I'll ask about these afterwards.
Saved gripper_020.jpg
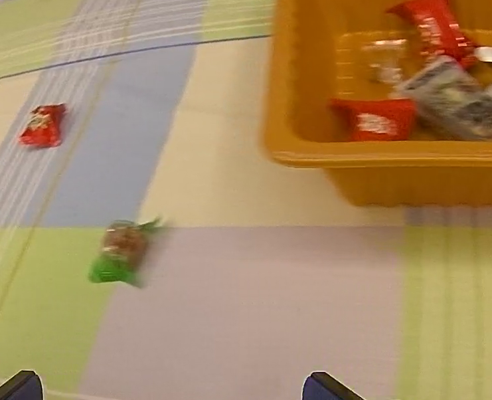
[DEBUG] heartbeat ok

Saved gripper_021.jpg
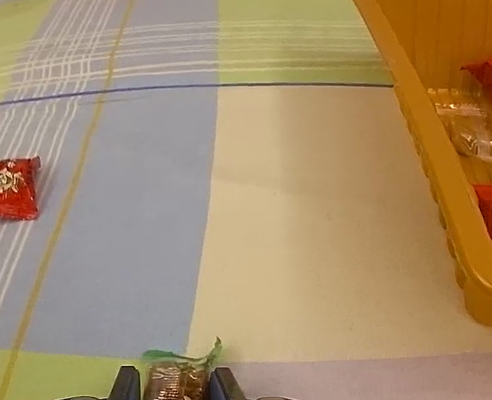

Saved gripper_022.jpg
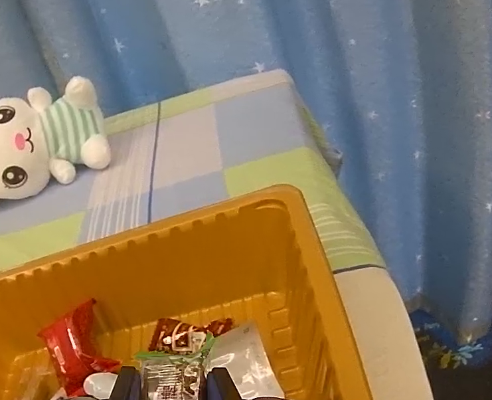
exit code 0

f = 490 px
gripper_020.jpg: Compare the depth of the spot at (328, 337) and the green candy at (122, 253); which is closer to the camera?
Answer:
The spot at (328, 337)
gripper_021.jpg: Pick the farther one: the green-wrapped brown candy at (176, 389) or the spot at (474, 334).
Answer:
The spot at (474, 334)
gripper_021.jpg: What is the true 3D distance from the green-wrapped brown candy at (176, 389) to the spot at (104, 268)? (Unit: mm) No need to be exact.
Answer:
95 mm
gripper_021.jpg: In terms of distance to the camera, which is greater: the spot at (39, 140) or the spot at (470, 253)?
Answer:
The spot at (39, 140)
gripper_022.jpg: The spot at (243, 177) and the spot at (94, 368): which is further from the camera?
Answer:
The spot at (243, 177)
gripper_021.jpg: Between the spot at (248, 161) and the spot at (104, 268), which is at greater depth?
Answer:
The spot at (248, 161)
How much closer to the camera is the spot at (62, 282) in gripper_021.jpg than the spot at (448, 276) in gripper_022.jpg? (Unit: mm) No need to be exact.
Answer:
810 mm
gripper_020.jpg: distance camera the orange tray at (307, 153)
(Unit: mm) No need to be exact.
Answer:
195 mm
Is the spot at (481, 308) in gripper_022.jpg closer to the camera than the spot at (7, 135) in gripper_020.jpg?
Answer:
No
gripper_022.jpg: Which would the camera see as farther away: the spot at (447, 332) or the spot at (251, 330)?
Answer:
The spot at (447, 332)
